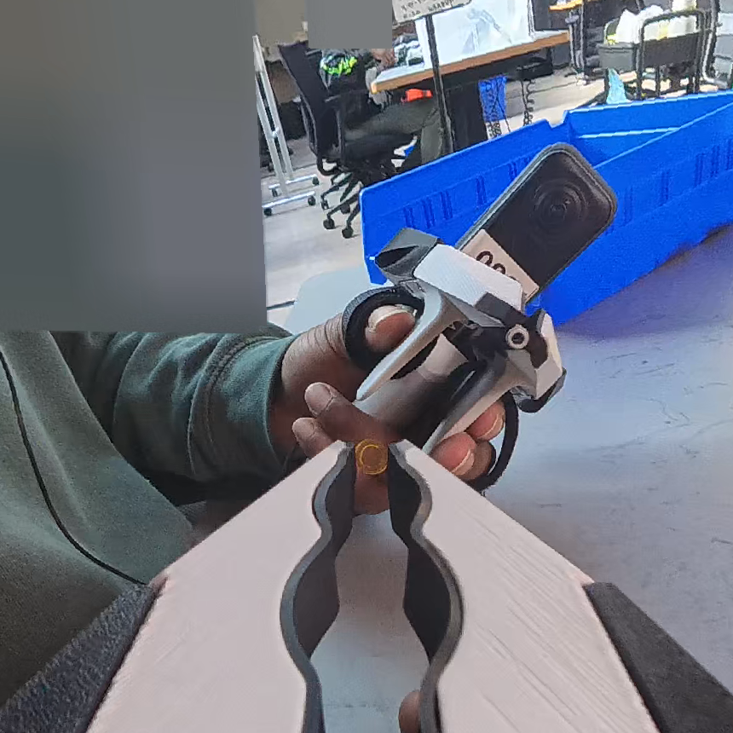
Which has the lower depth value, point 380,643 or point 290,606? Answer: point 290,606
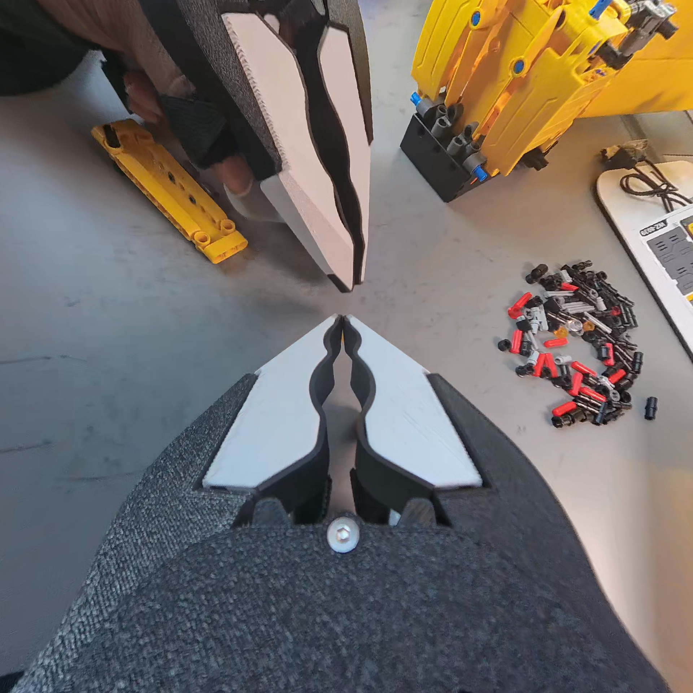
Which has the lower depth value, point 473,157 or point 292,449? Answer: point 292,449
